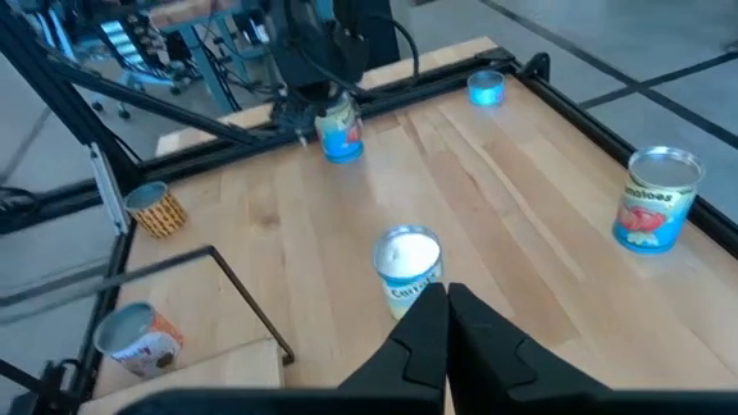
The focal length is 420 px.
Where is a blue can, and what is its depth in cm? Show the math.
Pixel: (340, 123)
Edge pixels: (318, 134), (361, 123)
Size in the image = sqrt((361 - 318)**2 + (134 - 123)**2) = 44 px
Real size ~ 7.1 cm
Depth = focal length * real size / size in the image = 420 * 7.1 / 44 = 67.8 cm
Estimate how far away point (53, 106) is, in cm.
61.1
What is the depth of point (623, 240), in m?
0.474
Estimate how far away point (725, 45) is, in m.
2.372
